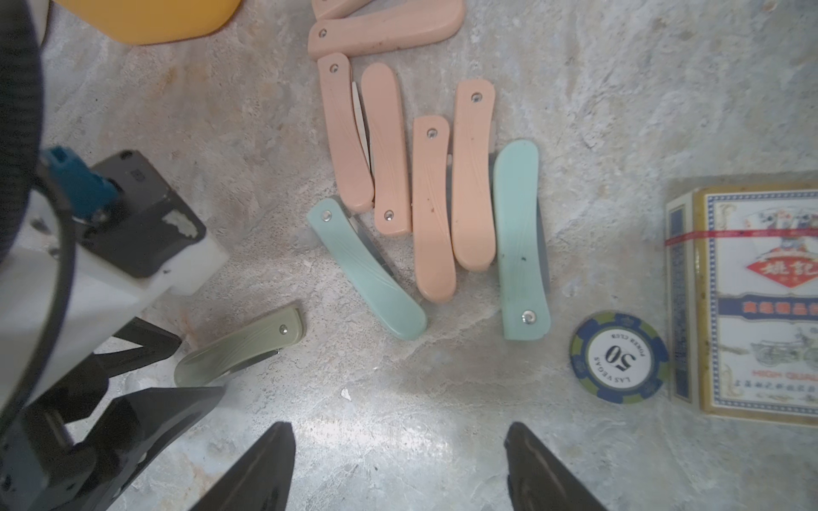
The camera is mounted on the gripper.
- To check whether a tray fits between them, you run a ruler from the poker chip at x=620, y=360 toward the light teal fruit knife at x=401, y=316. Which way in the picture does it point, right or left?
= left
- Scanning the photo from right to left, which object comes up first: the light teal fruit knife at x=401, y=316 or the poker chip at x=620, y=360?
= the poker chip
